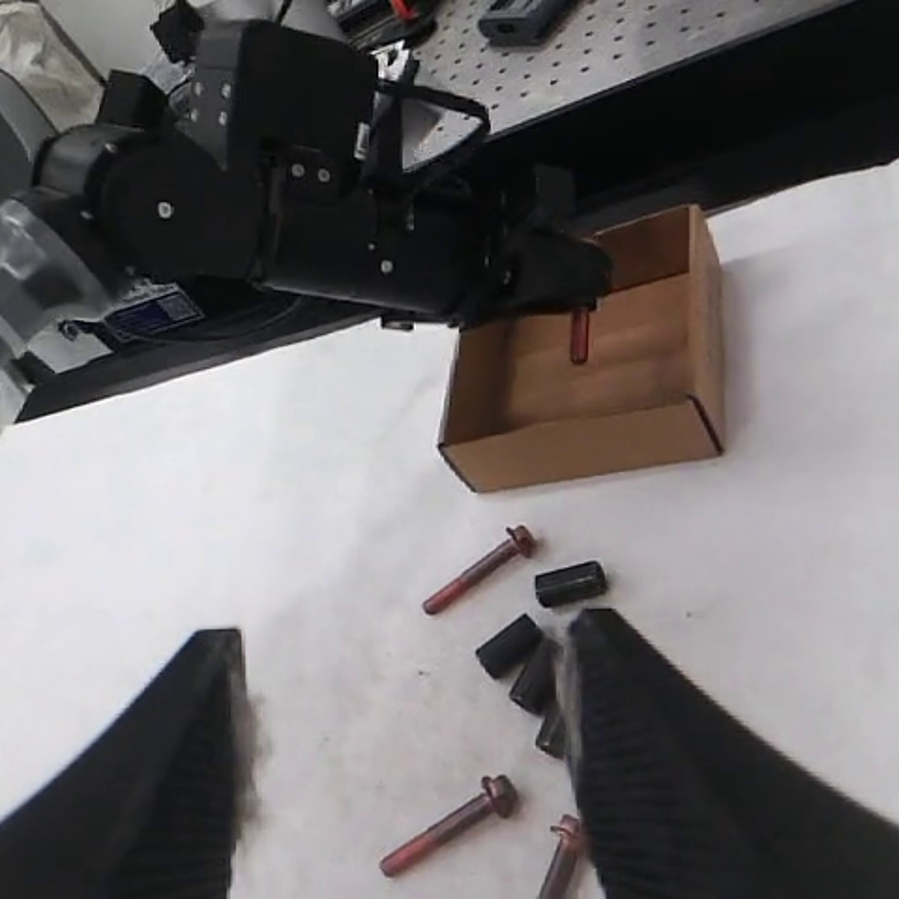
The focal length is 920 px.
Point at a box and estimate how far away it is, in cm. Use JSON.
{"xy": [652, 375], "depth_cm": 53.7}
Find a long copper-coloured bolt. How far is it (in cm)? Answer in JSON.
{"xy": [519, 544], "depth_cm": 49.7}
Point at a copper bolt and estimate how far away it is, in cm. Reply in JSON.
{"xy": [574, 853], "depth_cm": 39.0}
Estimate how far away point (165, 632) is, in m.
0.62
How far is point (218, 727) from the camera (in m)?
0.11
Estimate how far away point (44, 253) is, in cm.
36.1
